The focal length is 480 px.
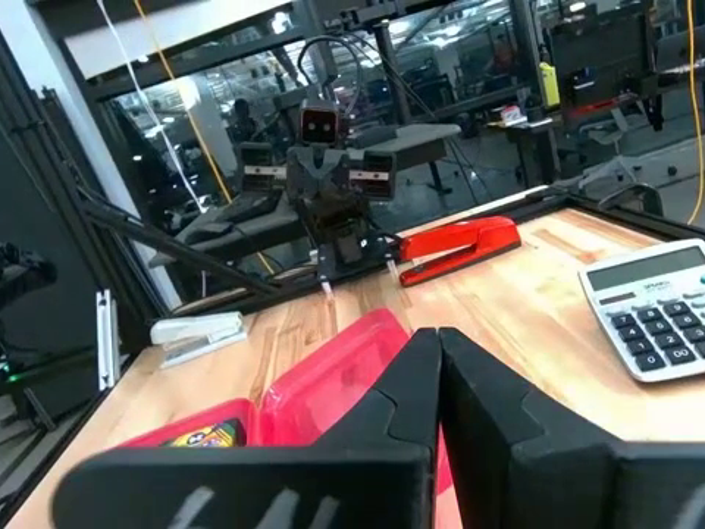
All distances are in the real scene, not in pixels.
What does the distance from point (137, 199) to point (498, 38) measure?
2.870 metres

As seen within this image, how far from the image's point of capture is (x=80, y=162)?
123.49 inches

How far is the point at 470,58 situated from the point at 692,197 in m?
1.799

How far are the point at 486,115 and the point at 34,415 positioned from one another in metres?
3.363

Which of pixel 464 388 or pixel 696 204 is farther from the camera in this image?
pixel 696 204

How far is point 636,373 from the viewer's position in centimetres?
32.4

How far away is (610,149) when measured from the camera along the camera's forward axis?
3.409 meters

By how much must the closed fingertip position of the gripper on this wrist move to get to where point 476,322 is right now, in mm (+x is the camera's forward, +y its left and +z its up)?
(388, -111, -43)

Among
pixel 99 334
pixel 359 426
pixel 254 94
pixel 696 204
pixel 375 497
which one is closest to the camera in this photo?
pixel 375 497

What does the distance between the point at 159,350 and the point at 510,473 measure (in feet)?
2.445

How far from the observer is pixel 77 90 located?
328.6cm

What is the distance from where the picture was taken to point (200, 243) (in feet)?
3.603

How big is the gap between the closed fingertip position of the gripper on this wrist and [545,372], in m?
0.313

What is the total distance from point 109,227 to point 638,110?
3.463m

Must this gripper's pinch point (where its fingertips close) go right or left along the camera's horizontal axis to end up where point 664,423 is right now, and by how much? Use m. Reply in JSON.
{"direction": "right", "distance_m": 0.181}

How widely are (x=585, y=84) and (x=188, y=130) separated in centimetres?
265.3

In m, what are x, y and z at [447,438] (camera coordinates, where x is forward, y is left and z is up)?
(0.090, -0.018, -0.034)

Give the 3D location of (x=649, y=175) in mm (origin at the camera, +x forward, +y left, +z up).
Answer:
(3279, -2180, 653)

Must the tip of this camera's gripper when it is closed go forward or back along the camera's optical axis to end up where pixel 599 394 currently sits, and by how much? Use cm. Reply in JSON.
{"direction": "forward", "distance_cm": 22.6}

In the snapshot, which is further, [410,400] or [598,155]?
[598,155]

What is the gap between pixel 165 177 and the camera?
3.611m

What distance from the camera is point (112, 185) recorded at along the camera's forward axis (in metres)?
3.373

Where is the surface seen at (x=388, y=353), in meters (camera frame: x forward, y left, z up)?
(0.425, -0.033, -0.079)

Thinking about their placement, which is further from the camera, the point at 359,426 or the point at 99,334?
the point at 99,334

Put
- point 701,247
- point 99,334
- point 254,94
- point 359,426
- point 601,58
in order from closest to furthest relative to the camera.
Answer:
1. point 359,426
2. point 701,247
3. point 99,334
4. point 601,58
5. point 254,94

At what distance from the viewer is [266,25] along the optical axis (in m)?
3.240

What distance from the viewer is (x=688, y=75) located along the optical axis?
2.096 m
